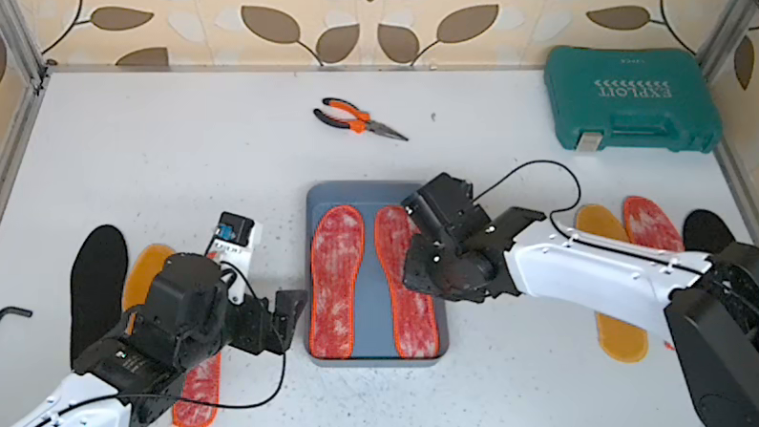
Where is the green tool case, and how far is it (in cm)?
(600, 97), 112.9 cm
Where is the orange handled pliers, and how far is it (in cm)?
(361, 122), 114.0 cm
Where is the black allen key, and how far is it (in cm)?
(3, 309), 94.6 cm
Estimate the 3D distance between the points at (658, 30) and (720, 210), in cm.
33.2
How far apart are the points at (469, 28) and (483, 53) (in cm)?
6.4
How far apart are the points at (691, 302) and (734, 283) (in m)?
0.066
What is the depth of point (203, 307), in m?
0.667
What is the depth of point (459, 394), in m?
0.882
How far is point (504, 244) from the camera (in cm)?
66.5
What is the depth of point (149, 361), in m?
0.638
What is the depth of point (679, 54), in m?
1.228
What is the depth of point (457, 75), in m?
1.225
